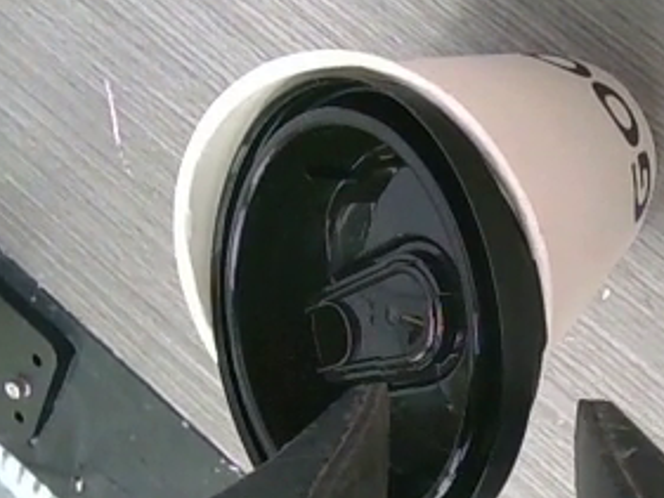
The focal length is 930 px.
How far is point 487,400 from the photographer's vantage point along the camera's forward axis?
0.472ft

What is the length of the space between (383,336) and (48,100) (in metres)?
0.248

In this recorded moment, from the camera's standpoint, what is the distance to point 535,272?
5.79 inches

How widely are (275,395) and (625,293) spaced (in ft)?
0.397

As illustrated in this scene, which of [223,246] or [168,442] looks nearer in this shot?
[223,246]

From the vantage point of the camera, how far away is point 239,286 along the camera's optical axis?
20.2 centimetres

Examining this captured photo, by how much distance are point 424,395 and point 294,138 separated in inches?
2.14

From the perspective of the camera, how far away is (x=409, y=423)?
17.3cm

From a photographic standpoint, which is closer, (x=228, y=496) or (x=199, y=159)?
(x=228, y=496)

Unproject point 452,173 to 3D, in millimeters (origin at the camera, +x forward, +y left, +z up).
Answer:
(152, -20, 12)

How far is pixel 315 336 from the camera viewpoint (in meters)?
0.202

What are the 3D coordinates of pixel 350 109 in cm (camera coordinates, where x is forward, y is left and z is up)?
(16.6, -0.4, 2.4)

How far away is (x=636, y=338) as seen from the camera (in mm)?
269

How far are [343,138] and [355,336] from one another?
4.1cm

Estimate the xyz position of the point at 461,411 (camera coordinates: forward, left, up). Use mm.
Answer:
(155, -22, -28)

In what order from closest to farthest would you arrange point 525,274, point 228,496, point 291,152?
point 228,496
point 525,274
point 291,152

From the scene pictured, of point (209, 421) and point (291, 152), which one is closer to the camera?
point (291, 152)

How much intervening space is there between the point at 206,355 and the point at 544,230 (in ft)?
0.820

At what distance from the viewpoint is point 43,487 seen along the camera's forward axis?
476 mm

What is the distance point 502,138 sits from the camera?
0.520ft

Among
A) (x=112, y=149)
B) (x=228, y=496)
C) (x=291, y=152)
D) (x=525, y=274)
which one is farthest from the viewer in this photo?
(x=112, y=149)

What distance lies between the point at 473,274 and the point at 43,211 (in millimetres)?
301

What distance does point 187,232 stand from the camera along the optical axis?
0.672 ft
